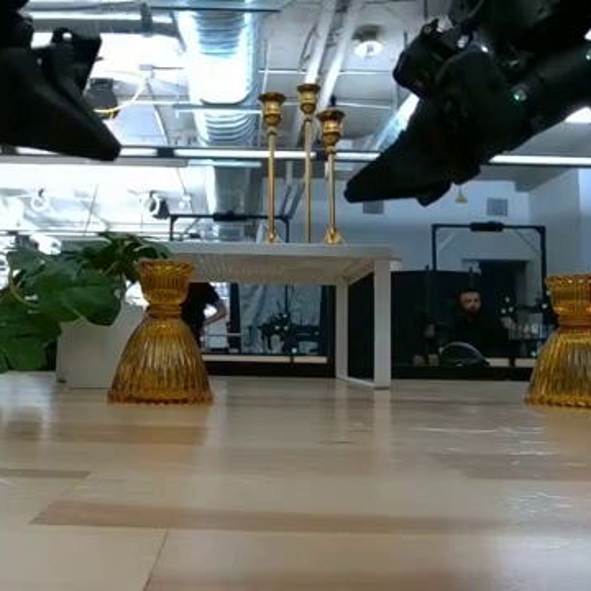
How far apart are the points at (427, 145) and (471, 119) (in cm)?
4.1
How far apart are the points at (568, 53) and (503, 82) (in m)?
0.111
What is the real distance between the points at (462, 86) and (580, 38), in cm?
14.3
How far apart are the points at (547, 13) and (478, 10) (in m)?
0.050
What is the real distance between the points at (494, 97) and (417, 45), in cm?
10.4
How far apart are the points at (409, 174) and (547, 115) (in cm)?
11.1
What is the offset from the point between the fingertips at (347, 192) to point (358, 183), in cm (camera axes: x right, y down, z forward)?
0.5, -0.4, -1.7
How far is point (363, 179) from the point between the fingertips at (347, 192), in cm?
2.1
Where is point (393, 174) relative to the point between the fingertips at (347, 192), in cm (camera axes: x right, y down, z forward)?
2.9, -0.9, -2.6
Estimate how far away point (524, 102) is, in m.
0.389
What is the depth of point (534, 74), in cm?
39.0
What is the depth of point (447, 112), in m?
0.390
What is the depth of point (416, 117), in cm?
38.9
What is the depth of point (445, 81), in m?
0.358
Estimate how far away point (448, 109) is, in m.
0.385
